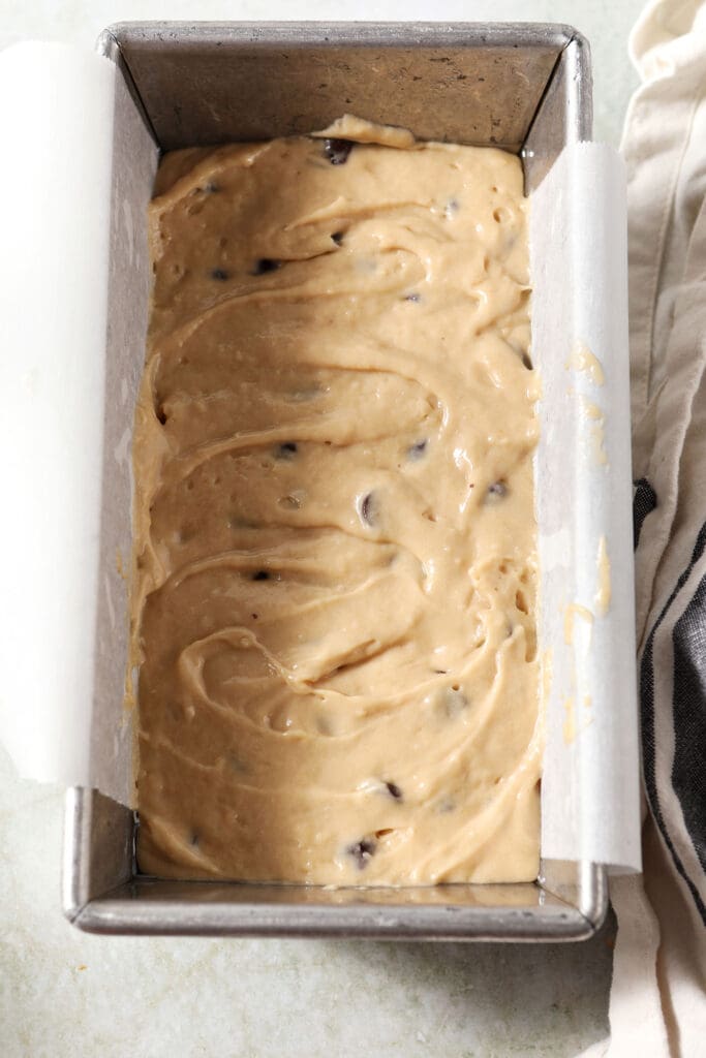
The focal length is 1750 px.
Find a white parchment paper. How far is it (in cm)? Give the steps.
Location: (583, 514)
Endpoints: (583, 143), (600, 863)
Span in pixels = √((600 − 583)² + (863 − 143)²) = 720 px
True span ≈ 17.5 cm
Distance = focal length × true span / span in pixels = 1750 × 17.5 / 720 = 42.5 cm
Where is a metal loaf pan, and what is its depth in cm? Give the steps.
Location: (267, 104)
Endpoints: (293, 930), (330, 29)
Span in pixels = √((330 − 293)² + (930 − 29)²) = 902 px
True span ≈ 22.8 cm
Distance = focal length × true span / span in pixels = 1750 × 22.8 / 902 = 44.2 cm
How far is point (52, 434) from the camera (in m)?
0.421
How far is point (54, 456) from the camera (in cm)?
42.1
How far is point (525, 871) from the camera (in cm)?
43.1
